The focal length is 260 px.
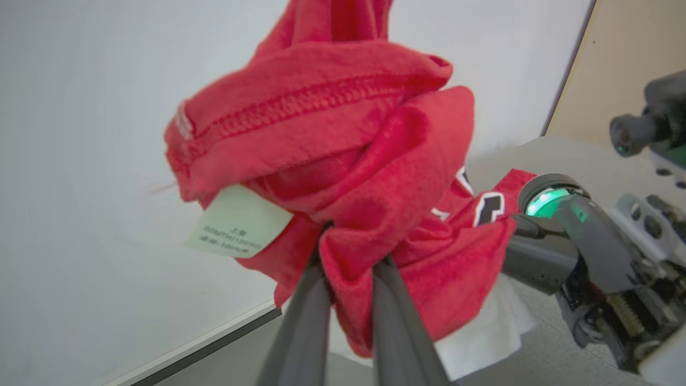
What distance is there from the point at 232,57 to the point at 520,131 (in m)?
1.21

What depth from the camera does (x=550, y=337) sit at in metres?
0.36

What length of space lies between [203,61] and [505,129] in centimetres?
109.3

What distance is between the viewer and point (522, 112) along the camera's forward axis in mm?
1067

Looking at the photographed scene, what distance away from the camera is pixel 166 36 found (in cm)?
33.6

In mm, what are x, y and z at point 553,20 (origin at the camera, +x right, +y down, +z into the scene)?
(762, -666, 898)

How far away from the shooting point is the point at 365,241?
78 mm

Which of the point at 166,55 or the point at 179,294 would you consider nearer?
the point at 166,55

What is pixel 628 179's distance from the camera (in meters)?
0.64

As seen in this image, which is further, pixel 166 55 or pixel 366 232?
pixel 166 55

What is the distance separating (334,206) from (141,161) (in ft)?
1.38

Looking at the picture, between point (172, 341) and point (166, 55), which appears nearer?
point (166, 55)

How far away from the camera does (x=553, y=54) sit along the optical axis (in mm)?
1017

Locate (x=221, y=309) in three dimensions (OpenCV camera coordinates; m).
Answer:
(-0.279, 0.240, 0.592)

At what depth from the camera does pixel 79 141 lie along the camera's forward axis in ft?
1.06

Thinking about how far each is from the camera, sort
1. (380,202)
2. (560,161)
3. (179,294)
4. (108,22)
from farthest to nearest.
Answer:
(560,161), (179,294), (108,22), (380,202)

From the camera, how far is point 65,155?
32.1 cm

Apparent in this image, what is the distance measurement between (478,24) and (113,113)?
33.22 inches

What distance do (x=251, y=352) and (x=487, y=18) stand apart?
107.9 centimetres

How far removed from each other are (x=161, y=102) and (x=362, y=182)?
411mm

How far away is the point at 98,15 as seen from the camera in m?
0.29

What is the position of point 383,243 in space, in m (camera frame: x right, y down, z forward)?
(0.012, 0.012, 0.079)

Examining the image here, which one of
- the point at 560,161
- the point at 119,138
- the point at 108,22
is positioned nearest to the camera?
the point at 108,22
